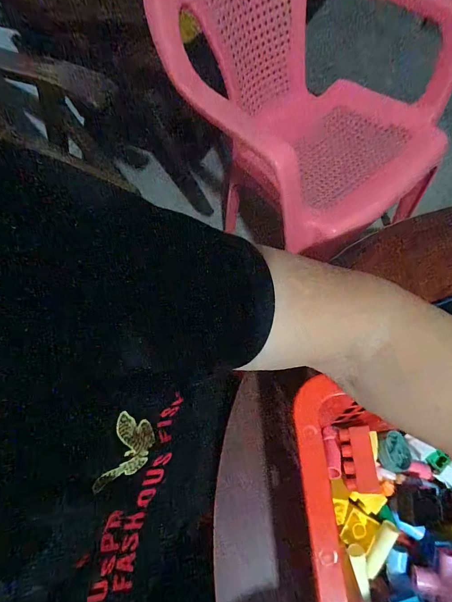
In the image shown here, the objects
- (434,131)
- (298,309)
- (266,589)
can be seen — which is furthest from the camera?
(434,131)

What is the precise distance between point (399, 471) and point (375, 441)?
0.140 feet

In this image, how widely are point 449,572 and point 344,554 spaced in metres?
0.088

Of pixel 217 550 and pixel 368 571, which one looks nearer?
pixel 368 571

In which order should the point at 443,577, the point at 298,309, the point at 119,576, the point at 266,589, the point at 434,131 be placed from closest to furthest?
the point at 298,309
the point at 119,576
the point at 443,577
the point at 266,589
the point at 434,131

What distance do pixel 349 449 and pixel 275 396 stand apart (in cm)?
9.8

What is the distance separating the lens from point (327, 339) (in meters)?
0.191

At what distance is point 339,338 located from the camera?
0.626 feet

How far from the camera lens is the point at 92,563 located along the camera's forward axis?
217mm

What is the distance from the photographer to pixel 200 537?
0.339 metres

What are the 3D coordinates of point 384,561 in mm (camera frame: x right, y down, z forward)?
(150, 247, 293)

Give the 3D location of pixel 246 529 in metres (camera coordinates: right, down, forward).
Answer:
(0.023, 0.245, 0.338)

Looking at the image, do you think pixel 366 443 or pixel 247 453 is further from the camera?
pixel 247 453

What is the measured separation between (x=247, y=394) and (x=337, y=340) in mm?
211

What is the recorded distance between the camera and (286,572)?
1.024 ft

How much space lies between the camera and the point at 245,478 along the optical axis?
0.359 m

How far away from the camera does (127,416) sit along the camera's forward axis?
0.209 meters

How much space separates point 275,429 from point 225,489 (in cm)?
8.5

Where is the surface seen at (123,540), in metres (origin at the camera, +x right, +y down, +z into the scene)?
(-0.079, 0.186, 0.251)

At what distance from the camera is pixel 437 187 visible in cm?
89.1

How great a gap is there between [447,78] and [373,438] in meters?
0.802

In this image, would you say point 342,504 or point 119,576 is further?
point 342,504

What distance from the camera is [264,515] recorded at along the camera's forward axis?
1.119 ft
